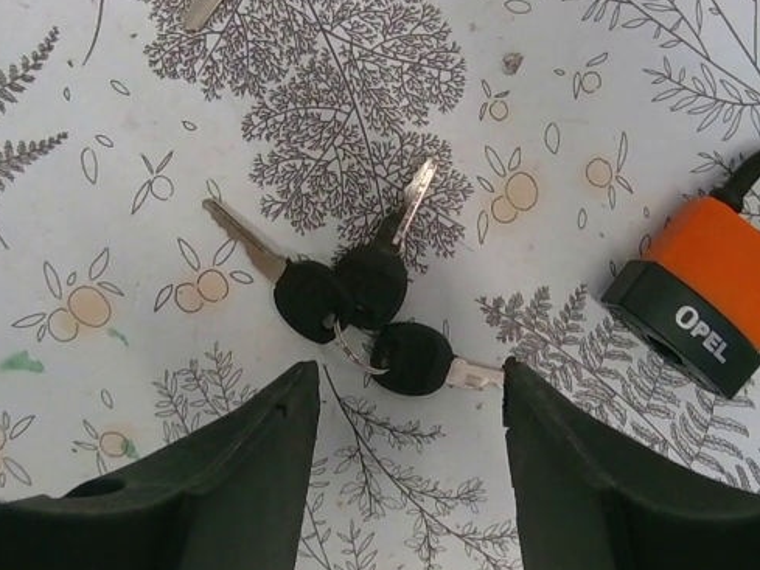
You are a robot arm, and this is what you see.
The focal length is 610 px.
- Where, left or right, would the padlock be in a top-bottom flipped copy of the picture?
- Right.
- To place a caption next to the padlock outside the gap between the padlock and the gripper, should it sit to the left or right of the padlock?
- Right.
